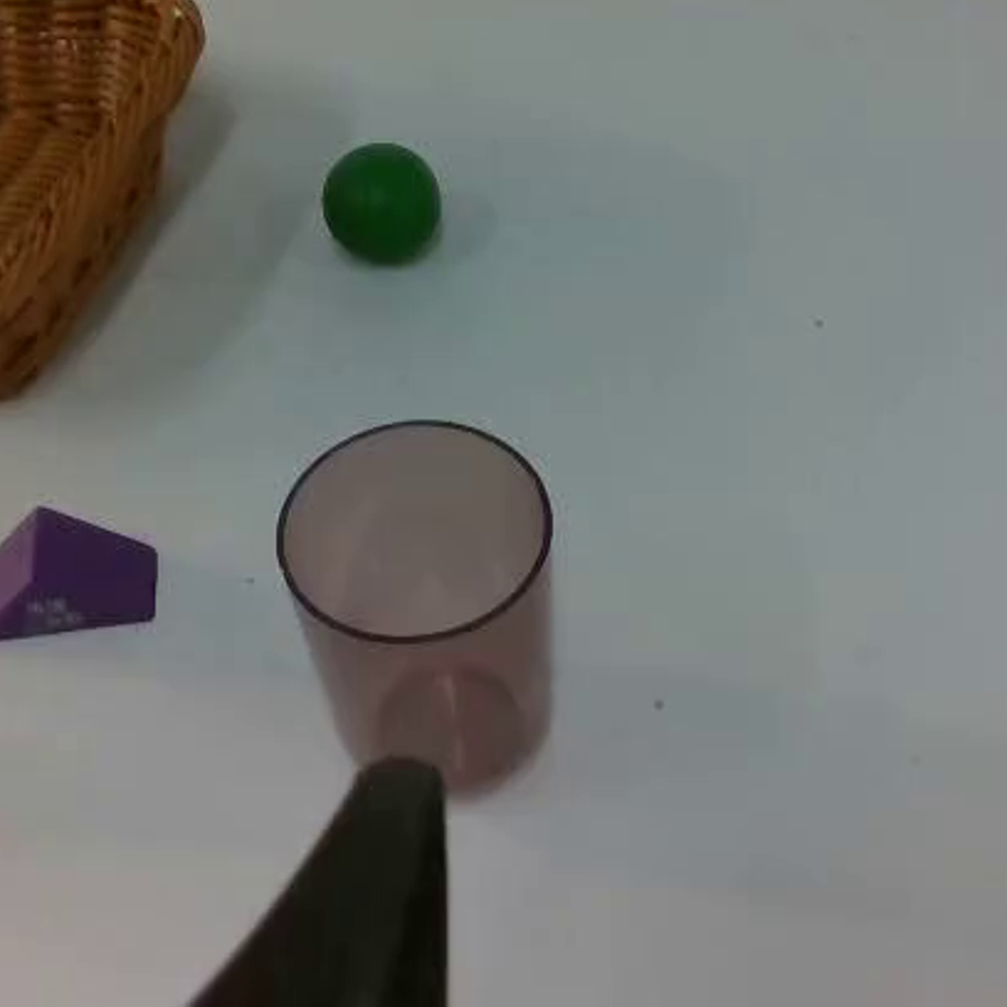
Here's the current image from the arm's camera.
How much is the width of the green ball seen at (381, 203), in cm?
4.4 cm
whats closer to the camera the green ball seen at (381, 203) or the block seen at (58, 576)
The block
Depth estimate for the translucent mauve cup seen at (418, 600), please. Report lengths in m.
0.436 m
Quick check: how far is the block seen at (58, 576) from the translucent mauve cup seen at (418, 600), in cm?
11.1 cm
